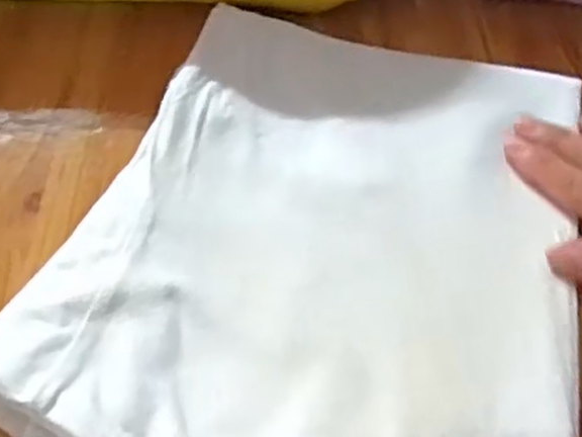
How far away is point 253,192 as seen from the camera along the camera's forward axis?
14.17 inches

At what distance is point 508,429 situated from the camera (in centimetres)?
30.8

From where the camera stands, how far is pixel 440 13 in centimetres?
46.4

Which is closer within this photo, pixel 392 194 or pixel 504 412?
pixel 504 412

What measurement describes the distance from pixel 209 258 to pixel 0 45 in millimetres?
197

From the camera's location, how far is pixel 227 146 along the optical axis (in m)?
0.373

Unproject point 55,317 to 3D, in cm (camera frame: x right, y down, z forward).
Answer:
(-9.2, 3.8, 31.3)

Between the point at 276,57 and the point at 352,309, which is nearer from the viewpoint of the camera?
the point at 352,309

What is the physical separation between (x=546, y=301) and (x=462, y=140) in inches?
3.42

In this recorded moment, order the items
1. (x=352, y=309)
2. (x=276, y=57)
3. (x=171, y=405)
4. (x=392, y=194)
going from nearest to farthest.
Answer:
(x=171, y=405) < (x=352, y=309) < (x=392, y=194) < (x=276, y=57)

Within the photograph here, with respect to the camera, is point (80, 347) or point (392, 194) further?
point (392, 194)

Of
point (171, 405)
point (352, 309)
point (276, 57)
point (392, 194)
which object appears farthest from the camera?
point (276, 57)

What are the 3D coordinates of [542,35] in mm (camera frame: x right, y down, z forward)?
(139, -102, 452)

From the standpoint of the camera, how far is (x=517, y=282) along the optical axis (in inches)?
13.56

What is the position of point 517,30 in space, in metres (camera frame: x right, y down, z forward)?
(0.126, -0.105, 0.454)

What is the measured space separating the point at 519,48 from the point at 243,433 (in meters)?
0.266

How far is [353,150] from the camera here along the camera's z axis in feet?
1.245

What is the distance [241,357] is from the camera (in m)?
0.314

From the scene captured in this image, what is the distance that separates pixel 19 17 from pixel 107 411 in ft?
0.835

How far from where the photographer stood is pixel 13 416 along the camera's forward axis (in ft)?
0.961

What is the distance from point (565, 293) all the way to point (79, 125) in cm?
23.7

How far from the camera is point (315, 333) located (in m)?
0.325

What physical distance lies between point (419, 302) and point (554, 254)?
62 mm
